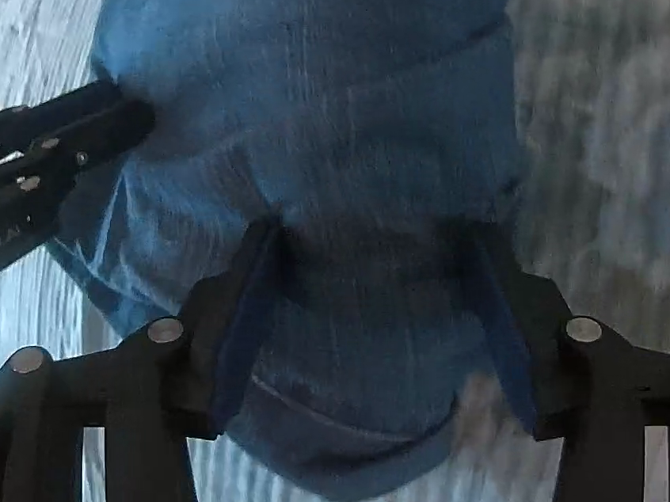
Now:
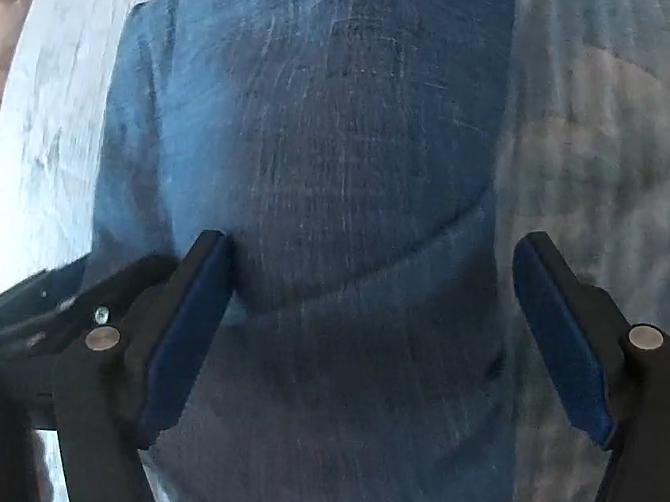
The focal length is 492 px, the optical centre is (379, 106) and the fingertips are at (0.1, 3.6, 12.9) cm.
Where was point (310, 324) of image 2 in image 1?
[355, 109]
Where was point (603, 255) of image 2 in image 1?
[600, 94]
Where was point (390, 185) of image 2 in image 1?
out of view
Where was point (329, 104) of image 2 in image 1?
out of view
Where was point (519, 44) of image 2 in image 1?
out of view
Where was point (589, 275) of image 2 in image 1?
[587, 113]
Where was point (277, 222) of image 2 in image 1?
[323, 12]
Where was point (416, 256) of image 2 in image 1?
[454, 56]
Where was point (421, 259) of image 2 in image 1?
[458, 59]
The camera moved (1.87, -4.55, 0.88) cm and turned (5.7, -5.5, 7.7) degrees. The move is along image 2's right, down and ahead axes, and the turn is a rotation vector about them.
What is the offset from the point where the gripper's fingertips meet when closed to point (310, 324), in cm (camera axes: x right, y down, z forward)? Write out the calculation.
In image 1: (355, 109)
Lens distortion: too large to triangulate
Estimated depth ≈ 10.7 cm
Right of the camera ≈ -1.6 cm
Down from the camera ≈ 5.2 cm
From the fingertips = (right, down, depth) − fingertips = (-1.6, 5.2, 10.7) − (0.1, 3.6, 12.9) = (-1.7, 1.6, -2.2) cm
Would closing now pinch that exact spot? maybe
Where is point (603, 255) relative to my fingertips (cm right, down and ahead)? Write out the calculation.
In image 1: (600, 94)
Lens distortion: too large to triangulate
Estimated depth ≈ 13.5 cm
Right of the camera ≈ 6.9 cm
Down from the camera ≈ 4.6 cm
From the fingertips = (right, down, depth) − fingertips = (6.9, 4.6, 13.5) − (0.1, 3.6, 12.9) = (6.8, 1.0, 0.6) cm
Would closing now pinch that exact spot? no
